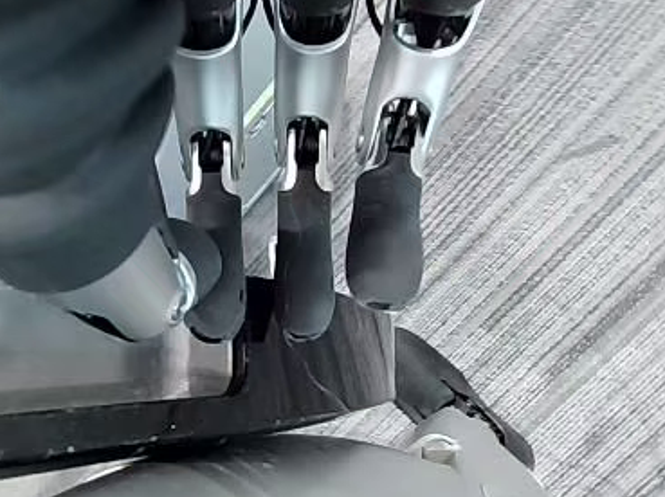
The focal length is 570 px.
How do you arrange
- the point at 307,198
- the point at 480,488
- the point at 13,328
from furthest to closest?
the point at 480,488
the point at 307,198
the point at 13,328

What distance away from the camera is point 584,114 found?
623 millimetres

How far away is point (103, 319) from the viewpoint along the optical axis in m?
0.091

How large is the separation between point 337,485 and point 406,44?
0.107 metres

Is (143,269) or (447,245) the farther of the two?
(447,245)

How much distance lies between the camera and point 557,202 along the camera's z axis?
0.611 metres

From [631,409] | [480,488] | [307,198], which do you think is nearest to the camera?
[307,198]

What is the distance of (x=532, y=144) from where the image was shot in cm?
62.7

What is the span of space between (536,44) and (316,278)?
57.1cm

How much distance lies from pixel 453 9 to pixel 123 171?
6.7cm

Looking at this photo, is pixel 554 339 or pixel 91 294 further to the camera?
pixel 554 339

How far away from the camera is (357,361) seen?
0.677 ft

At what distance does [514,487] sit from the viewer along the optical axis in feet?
1.014

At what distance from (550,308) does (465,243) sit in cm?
10.1

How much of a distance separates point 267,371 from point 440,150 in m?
0.514

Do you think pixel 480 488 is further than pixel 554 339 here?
No

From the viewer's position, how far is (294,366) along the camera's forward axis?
17.9 cm

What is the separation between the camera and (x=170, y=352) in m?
0.140

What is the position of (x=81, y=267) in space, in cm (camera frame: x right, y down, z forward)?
(-3.5, 0.3, 7.6)

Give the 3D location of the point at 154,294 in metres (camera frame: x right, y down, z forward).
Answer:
(-0.030, 0.008, 0.092)

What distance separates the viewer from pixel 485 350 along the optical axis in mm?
596

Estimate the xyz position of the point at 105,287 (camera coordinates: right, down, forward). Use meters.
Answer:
(-0.034, 0.006, 0.083)

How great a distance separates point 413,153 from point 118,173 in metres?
0.084
